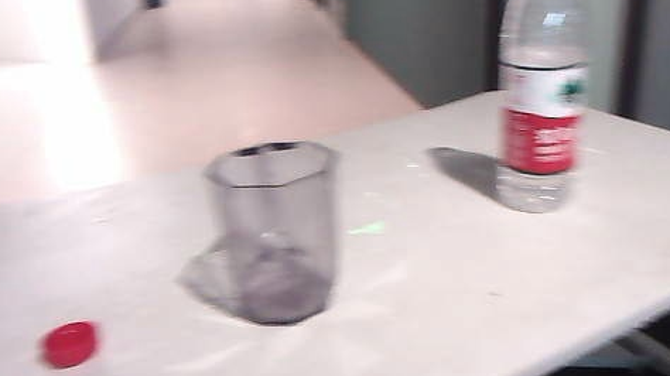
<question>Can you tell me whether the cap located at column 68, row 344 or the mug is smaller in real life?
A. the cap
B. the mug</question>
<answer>A</answer>
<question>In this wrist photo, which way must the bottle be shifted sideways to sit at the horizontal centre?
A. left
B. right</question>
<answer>A</answer>
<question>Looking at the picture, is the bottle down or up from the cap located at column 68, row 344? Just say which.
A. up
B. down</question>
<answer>A</answer>
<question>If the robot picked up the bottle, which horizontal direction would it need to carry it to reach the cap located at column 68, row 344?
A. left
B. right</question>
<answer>A</answer>
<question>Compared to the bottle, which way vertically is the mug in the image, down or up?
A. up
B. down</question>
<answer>B</answer>
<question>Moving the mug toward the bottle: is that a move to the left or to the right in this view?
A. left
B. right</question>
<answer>B</answer>
